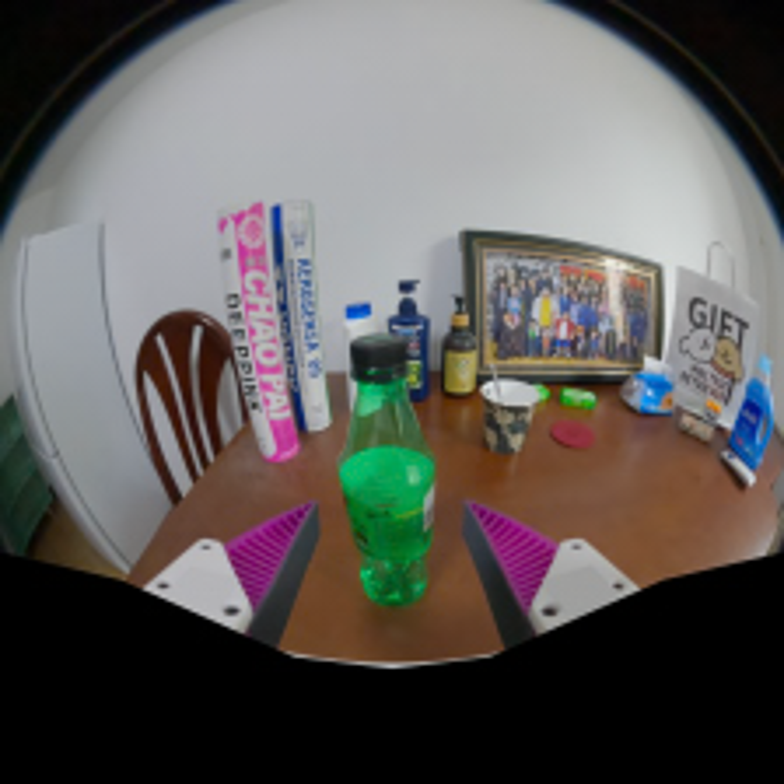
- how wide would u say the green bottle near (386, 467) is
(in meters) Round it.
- The green bottle near (386, 467): about 0.05 meters.
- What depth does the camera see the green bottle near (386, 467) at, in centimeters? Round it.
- I'd estimate 17 centimeters.
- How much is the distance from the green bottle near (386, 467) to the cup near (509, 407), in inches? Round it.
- My estimate is 12 inches.
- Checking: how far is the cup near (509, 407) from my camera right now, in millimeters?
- The cup near (509, 407) sits about 410 millimeters away.
